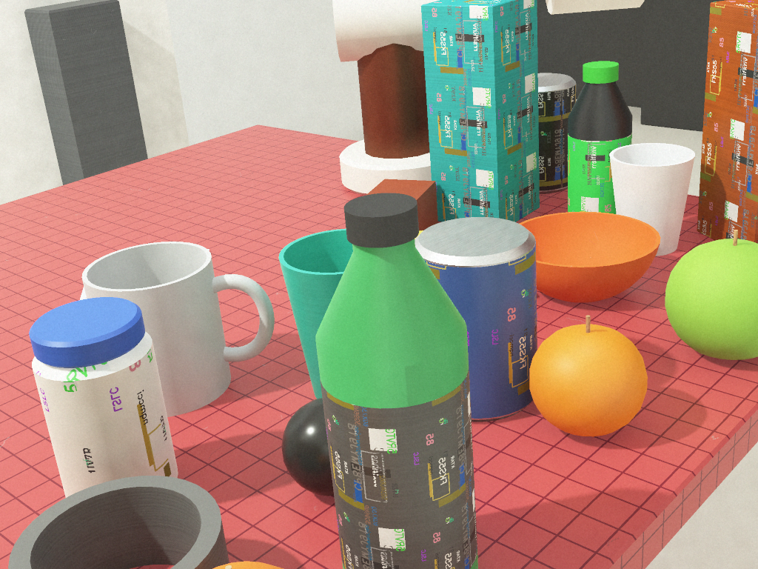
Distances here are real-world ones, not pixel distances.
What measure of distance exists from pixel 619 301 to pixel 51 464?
1.381 ft

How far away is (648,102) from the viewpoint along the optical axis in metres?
3.586

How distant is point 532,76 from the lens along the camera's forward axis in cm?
86.6

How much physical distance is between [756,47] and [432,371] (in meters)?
0.477

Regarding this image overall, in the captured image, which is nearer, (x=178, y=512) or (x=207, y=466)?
(x=178, y=512)

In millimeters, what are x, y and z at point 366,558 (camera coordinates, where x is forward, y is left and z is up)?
(423, 6, -123)

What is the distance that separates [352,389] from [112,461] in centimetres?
17.9

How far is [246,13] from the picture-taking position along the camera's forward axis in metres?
3.187

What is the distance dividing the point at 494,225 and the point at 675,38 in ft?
10.301

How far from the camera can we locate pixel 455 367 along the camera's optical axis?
0.392 m

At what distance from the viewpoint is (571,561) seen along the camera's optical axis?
45.8 centimetres

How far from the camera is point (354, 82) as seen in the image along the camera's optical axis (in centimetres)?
358.4

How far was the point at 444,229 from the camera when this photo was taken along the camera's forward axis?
579mm

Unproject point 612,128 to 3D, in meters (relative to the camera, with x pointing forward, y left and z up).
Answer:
(0.803, -0.199, 0.133)

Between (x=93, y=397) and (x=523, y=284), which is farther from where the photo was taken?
(x=523, y=284)

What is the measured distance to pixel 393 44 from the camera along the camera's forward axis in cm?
95.1

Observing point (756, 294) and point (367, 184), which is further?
point (367, 184)
